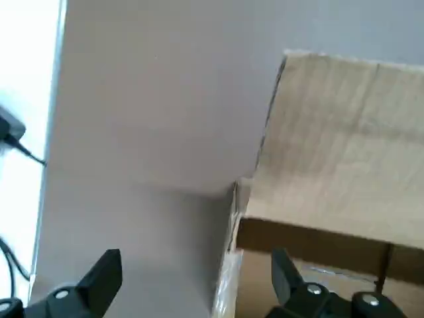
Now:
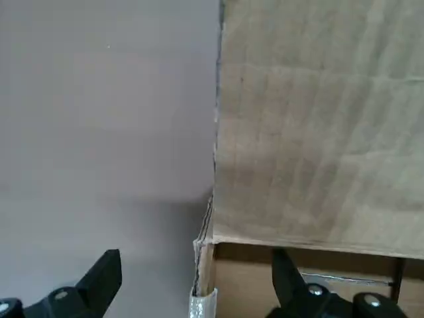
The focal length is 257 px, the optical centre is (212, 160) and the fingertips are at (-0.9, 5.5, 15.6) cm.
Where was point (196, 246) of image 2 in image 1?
[233, 218]
